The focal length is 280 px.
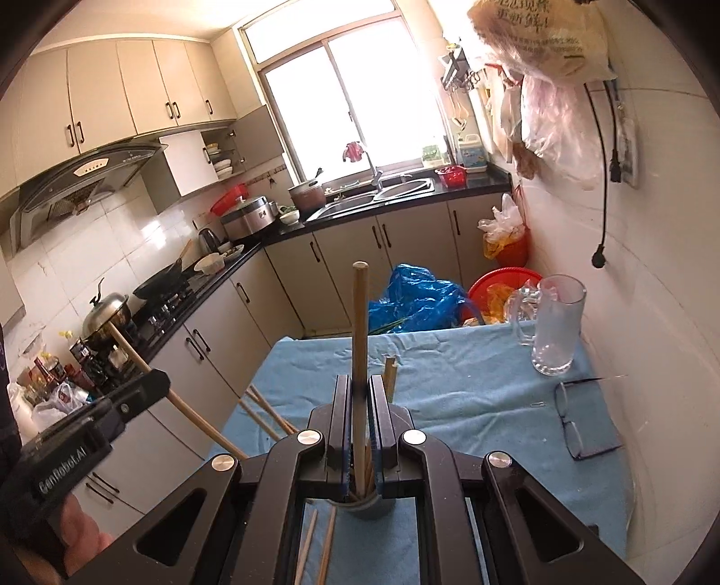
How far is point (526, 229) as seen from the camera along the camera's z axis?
98.8 cm

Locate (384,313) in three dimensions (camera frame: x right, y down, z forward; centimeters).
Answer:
(9.4, 0.9, 90.1)

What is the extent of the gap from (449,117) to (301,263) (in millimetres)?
1307

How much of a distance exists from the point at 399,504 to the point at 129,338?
4.017ft

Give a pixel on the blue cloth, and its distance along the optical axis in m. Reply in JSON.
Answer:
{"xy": [473, 387], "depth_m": 0.419}

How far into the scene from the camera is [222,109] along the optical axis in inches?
55.82

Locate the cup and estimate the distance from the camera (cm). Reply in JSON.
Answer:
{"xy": [363, 500], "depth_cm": 24.1}

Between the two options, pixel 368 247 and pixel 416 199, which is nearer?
pixel 416 199

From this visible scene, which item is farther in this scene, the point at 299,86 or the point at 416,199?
the point at 299,86

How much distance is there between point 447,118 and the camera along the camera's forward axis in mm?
1329

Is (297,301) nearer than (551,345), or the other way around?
(551,345)

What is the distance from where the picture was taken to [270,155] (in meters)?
1.747

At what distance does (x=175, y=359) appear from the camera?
3.180 feet

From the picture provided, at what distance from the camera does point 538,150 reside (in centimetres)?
40.2

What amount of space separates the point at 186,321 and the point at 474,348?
111.6 centimetres

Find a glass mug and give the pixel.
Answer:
(556, 326)

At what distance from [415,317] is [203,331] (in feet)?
3.121

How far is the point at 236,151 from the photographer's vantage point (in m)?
1.746

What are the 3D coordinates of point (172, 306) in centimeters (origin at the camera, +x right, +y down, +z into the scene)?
(-88.9, -2.4, 113.2)

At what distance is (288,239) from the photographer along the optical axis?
1541 millimetres
